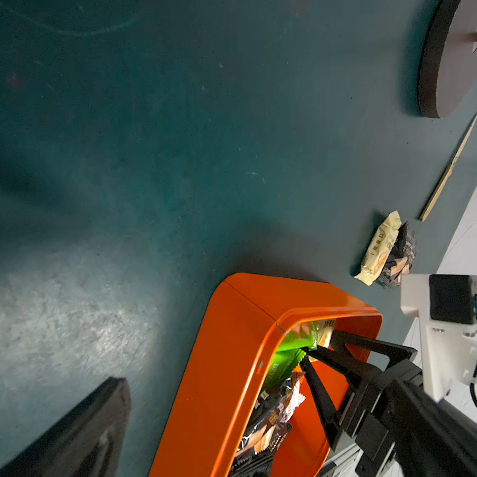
The pale yellow packet lies to the gripper's right.
Only counting the approach direction, the pale yellow packet is forward of the fingertip plane by 23cm.
